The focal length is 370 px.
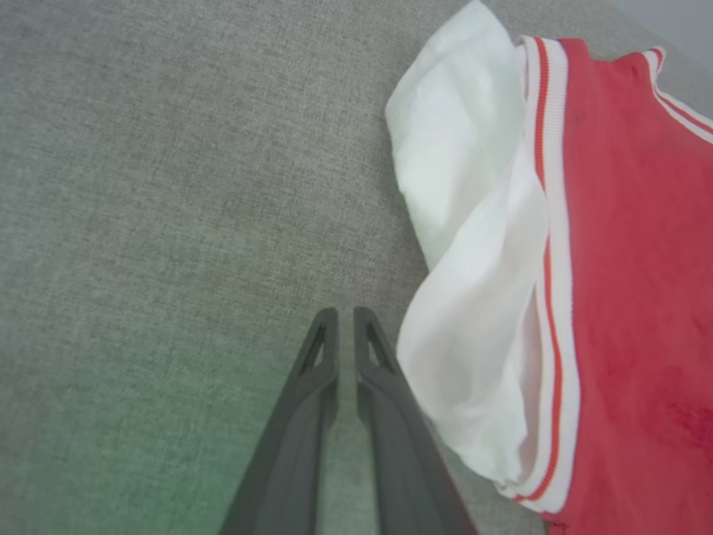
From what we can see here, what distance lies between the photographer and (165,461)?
12.3 cm

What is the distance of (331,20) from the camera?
0.18 metres

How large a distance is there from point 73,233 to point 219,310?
6.2 cm

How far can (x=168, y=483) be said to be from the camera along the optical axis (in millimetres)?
122

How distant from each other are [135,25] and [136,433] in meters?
0.17

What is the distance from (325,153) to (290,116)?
0.078 feet

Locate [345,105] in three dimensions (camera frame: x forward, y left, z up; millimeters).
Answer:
(172, 5, 77)

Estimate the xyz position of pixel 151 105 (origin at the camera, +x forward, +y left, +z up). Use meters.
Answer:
(0.151, 0.087, 0.069)

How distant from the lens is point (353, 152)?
167 millimetres

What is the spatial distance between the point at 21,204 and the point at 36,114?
0.04m

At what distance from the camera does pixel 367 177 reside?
6.49 inches

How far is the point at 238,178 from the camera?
0.494ft

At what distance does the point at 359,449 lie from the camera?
0.14m

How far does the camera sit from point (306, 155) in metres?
0.16
